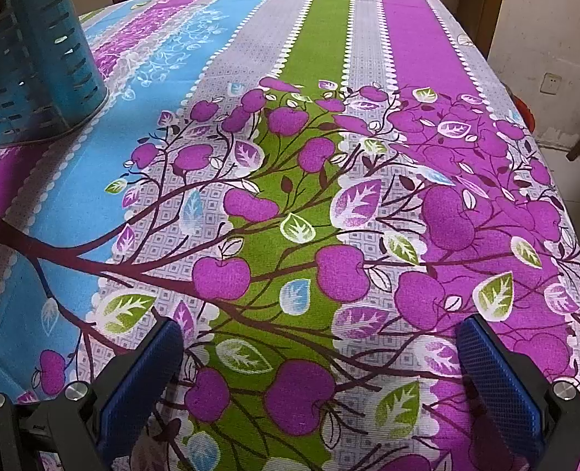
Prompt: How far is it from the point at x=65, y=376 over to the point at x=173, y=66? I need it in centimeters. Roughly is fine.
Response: 23 cm

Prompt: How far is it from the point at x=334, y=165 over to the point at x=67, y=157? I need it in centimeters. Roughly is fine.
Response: 18 cm

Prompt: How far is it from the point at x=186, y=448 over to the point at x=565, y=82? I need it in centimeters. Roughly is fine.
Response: 154 cm

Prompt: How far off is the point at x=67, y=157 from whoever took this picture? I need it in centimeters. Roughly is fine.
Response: 19 cm

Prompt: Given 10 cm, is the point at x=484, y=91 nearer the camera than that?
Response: no

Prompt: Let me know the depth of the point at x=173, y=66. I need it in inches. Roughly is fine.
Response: 9 in

